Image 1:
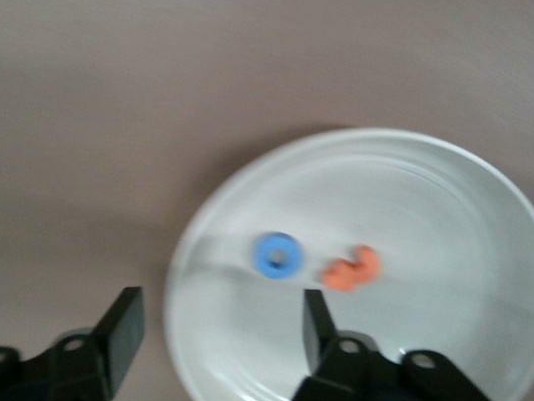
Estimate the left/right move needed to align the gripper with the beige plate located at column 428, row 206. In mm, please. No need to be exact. Right by 103 mm
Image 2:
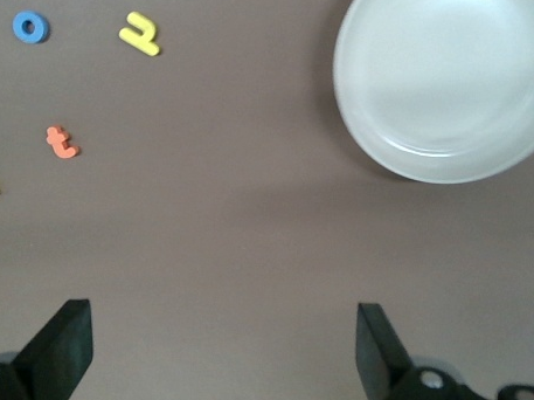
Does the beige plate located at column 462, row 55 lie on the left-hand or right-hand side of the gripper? Right
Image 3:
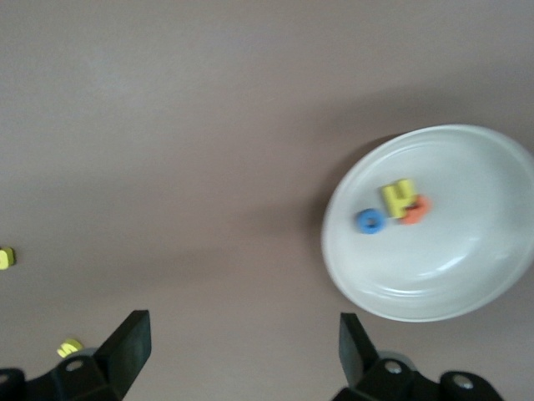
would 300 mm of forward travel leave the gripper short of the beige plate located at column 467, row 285 No
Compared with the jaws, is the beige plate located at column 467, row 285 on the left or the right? Right
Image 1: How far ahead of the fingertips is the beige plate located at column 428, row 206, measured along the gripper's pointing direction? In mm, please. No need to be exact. About 39 mm
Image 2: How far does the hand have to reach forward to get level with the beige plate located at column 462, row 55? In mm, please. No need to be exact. About 221 mm
